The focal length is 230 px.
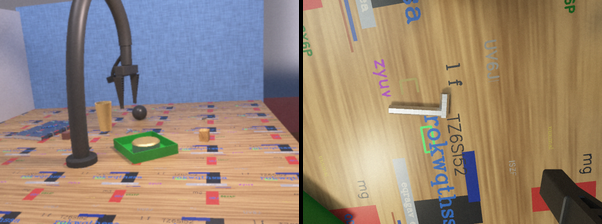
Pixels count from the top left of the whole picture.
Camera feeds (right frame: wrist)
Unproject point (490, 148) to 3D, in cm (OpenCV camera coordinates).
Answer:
(3.4, 3.3, 20.6)

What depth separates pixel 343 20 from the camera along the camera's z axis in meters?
0.175

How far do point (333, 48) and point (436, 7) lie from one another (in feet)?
0.289

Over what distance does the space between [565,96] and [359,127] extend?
17.5 centimetres

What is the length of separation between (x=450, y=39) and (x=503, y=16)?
43mm

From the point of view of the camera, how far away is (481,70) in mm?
188

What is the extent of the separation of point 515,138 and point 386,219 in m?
0.146

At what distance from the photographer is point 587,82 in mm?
192

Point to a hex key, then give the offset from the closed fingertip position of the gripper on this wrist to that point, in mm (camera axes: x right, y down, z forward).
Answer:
[424,110], offset (-7, -31, 88)

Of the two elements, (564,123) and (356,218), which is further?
(356,218)

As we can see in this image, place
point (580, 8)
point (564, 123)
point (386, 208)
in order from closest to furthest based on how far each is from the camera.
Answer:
point (580, 8)
point (564, 123)
point (386, 208)

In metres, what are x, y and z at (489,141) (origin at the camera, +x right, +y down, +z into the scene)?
(0.032, 0.026, 0.204)

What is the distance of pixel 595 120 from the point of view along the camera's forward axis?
0.658 feet

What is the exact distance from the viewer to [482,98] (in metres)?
0.194

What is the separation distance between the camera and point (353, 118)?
0.646 feet

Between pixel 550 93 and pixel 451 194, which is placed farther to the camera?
pixel 451 194

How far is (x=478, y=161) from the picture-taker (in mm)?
210

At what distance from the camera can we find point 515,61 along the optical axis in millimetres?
186
